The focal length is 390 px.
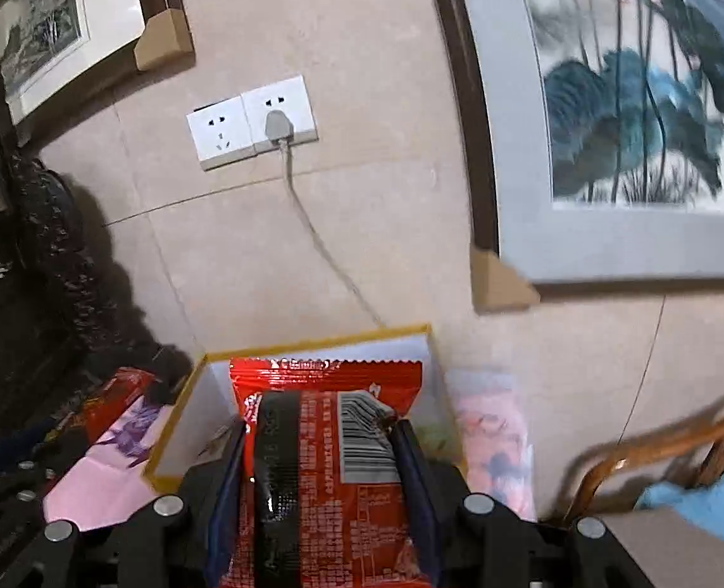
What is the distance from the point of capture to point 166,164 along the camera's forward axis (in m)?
0.495

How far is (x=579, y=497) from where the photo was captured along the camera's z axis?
0.552m

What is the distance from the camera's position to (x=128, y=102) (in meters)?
0.451

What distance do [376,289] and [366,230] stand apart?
8.7 cm

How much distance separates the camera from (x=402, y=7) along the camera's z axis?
1.204 ft

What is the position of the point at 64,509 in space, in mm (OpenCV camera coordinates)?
(-450, 321, 393)

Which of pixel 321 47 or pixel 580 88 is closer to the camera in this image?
pixel 580 88

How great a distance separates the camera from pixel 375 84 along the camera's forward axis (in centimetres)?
41.8

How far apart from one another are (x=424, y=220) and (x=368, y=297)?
0.138 m

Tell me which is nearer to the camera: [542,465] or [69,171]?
[69,171]

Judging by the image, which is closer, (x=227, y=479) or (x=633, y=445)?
(x=227, y=479)

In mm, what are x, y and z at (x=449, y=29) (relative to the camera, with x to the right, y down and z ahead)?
(105, -301, 359)

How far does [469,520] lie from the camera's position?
0.225ft

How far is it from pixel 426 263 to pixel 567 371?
0.297 meters

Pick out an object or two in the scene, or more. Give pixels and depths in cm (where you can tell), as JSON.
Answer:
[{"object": "red foil snack packet", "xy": [330, 488], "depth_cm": 8.9}, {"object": "wooden chair", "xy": [678, 564]}, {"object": "yellow box", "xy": [178, 425], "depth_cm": 41.4}]

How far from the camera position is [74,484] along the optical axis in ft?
1.448

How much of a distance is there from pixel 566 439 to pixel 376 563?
705mm

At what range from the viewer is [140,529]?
0.057 metres
